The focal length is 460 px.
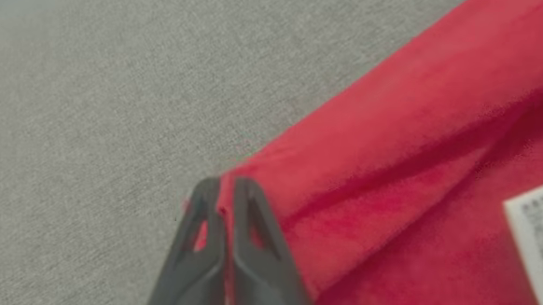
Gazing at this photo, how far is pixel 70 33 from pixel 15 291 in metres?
0.150

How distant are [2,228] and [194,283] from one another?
152 mm

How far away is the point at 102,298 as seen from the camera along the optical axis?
15.4 centimetres

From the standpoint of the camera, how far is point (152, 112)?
0.192 m

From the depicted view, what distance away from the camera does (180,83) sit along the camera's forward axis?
7.67 inches

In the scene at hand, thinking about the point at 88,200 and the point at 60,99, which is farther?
the point at 60,99

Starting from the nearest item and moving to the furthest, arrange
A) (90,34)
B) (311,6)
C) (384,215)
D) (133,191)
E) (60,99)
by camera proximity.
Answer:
(384,215) → (133,191) → (311,6) → (60,99) → (90,34)

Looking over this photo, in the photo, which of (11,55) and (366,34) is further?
(11,55)

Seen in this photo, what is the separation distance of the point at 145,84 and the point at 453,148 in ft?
0.436

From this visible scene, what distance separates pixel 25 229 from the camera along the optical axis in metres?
0.181

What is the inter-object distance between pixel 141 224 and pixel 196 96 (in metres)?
0.057

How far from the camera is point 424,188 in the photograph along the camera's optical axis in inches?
5.02

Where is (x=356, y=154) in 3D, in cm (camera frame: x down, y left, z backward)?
(0.1, -2.2, -12.1)

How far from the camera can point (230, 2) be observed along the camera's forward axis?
0.700ft

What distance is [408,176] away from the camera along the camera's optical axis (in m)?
0.127

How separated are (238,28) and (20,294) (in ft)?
0.459

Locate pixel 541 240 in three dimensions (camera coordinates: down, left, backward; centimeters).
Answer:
(2.0, -6.0, -10.5)

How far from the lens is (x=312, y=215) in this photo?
121 mm

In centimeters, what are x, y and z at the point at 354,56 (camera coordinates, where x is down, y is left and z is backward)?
(-3.5, -3.0, -17.2)

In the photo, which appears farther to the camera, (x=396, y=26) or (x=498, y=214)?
(x=396, y=26)

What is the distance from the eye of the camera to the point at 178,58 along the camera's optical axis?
204 mm

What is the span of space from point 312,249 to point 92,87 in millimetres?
147

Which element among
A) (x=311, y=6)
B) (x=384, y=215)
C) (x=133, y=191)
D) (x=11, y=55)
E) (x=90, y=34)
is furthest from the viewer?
(x=11, y=55)
